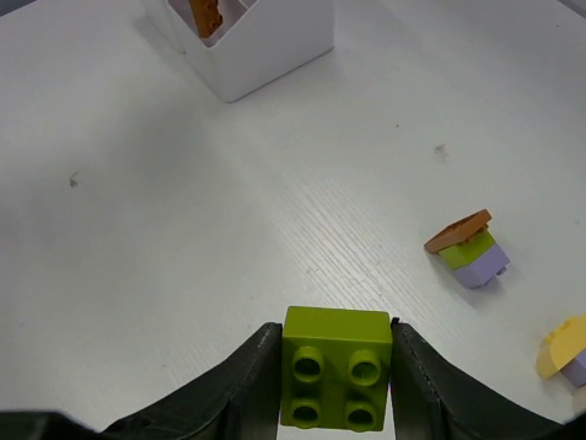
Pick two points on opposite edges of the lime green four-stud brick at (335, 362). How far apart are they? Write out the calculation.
Physical size ≈ 3.5 cm
Edges: (332, 427), (339, 308)
Size in the image = √((339 - 332)² + (427 - 308)²) = 119 px
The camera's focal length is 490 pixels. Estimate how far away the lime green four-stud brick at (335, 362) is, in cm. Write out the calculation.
Distance from the camera = focal length · physical size / size in the image = 490 · 3.5 / 119 = 14.4 cm
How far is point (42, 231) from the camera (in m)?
0.441
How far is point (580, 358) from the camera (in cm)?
34.5
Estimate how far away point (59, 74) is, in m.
0.529
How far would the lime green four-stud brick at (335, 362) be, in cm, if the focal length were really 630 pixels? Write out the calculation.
Distance from the camera = focal length · physical size / size in the image = 630 · 3.5 / 119 = 18.5 cm
